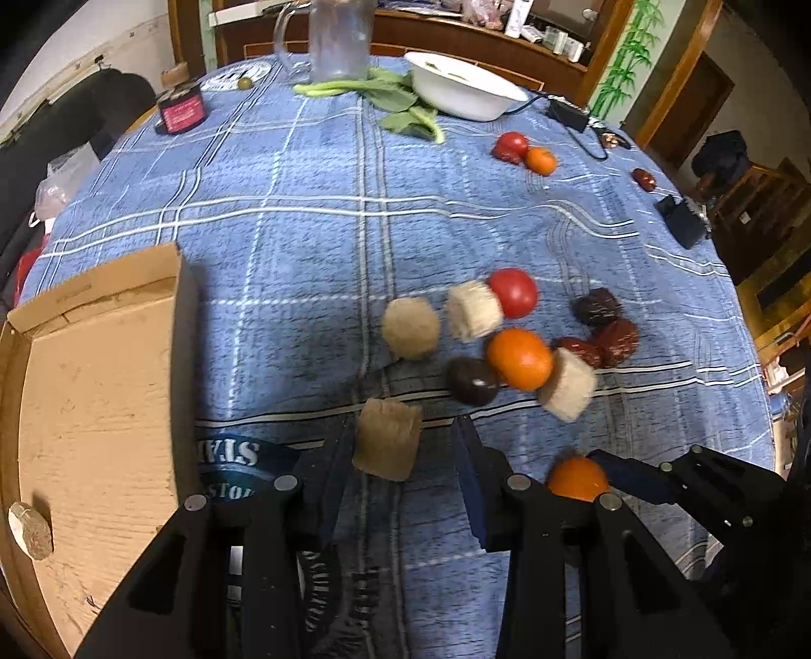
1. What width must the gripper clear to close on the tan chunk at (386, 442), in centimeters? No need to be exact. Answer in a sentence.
I'd say 2 centimeters.
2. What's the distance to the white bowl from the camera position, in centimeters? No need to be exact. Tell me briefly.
Roughly 24 centimeters.
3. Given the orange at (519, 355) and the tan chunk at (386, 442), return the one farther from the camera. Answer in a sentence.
I'd go with the orange.
